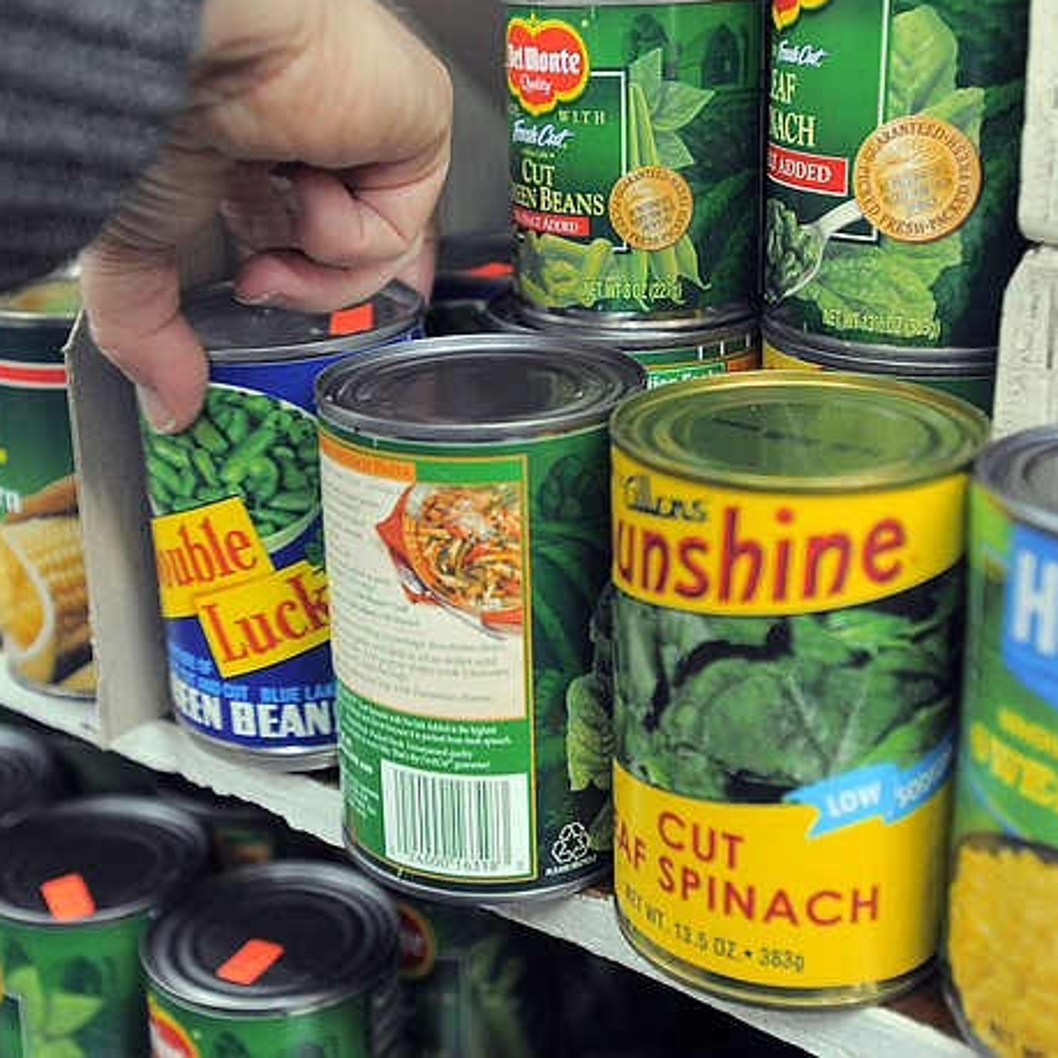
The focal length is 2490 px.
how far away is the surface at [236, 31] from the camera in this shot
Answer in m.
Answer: 0.48 metres.
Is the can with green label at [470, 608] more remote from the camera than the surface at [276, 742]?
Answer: No.
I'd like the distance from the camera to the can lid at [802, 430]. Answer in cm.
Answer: 52 centimetres.
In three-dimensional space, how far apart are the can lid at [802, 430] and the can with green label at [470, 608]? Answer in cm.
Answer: 8 centimetres.
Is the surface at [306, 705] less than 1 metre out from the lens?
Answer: Yes.
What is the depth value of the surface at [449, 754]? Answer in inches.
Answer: 21 inches.
